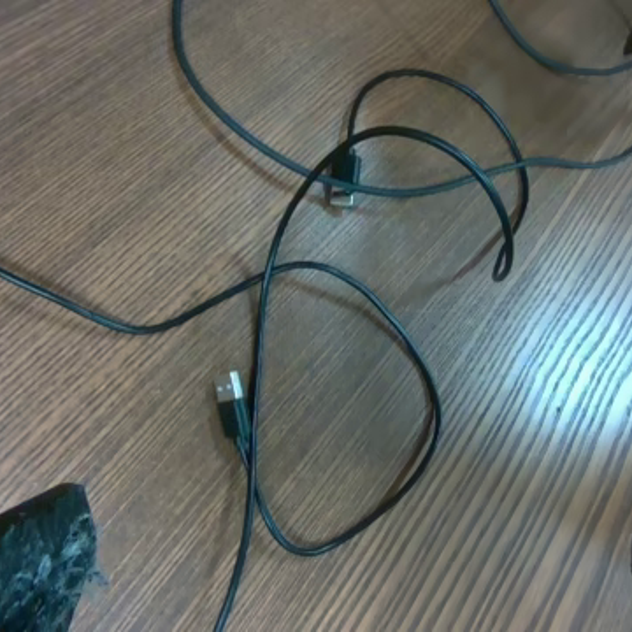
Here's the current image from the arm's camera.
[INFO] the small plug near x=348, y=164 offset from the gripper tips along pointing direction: 24 centimeters
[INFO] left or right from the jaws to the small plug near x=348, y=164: left
